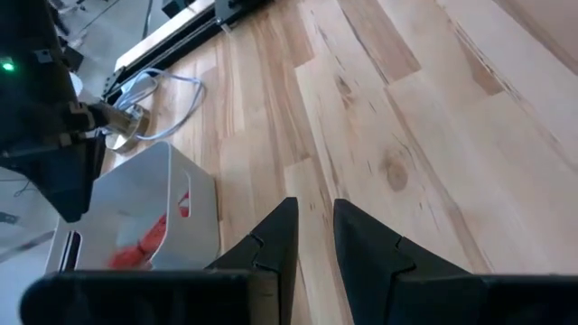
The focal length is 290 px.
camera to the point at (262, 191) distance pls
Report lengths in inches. About 13.2 inches.
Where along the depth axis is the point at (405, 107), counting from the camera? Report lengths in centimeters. About 29.1 centimeters.
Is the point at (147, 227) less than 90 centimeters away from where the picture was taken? Yes.
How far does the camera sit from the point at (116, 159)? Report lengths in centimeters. About 52.9 centimeters.
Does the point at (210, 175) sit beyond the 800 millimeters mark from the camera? No.
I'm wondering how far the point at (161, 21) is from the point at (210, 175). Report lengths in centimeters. About 326.7 centimeters.
